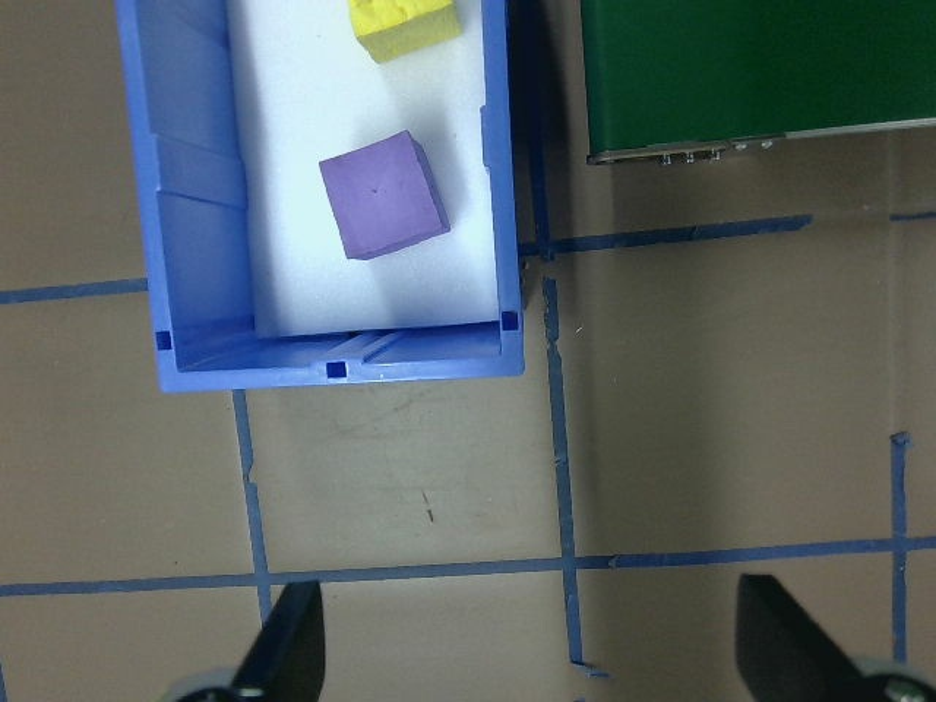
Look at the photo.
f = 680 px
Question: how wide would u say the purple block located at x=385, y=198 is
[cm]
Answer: 6.2 cm.

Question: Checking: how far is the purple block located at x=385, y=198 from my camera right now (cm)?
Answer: 39.7 cm.

